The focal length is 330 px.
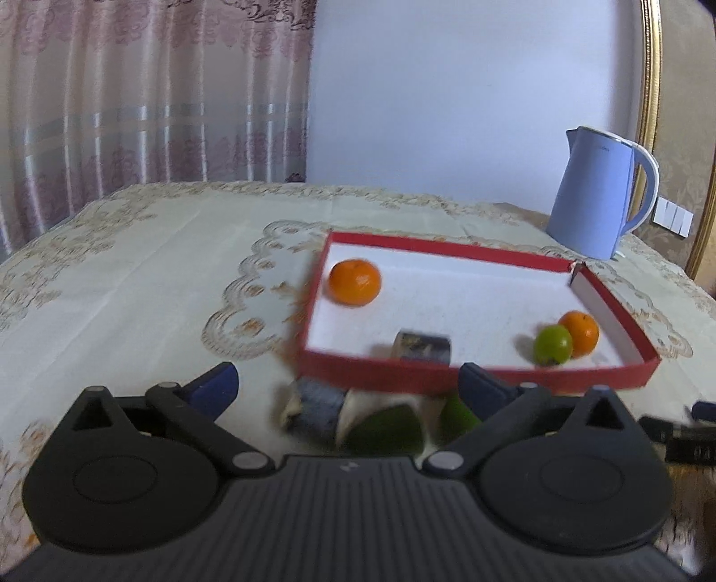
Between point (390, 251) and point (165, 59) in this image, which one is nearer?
point (390, 251)

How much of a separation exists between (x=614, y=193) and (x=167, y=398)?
0.651 meters

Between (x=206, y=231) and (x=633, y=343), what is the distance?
513mm

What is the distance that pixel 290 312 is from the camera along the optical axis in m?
0.275

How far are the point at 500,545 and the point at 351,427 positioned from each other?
0.494 feet

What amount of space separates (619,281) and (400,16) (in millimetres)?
1096

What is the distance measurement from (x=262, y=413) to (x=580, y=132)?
63.6 cm

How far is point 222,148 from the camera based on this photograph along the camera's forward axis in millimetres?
898

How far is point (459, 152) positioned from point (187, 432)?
1188 mm

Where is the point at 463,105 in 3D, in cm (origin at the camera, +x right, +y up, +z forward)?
(38.9, 61.0, 97.8)

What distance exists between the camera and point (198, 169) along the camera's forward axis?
0.868 m

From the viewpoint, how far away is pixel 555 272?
1.160 feet

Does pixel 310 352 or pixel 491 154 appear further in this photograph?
pixel 491 154

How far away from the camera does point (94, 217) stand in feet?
1.439

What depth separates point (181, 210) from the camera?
1.538ft

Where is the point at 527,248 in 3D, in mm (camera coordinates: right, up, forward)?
(275, 57, 465)

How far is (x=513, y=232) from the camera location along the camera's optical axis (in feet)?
1.724

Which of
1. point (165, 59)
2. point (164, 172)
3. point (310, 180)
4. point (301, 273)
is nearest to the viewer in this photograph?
point (301, 273)

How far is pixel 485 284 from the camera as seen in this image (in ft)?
1.118

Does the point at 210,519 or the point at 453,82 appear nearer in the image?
the point at 210,519

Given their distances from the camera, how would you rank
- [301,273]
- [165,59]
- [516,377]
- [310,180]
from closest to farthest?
[516,377] → [301,273] → [165,59] → [310,180]

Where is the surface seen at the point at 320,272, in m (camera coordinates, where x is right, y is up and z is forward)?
(-0.025, 0.010, 0.277)

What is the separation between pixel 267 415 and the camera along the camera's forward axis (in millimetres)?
183
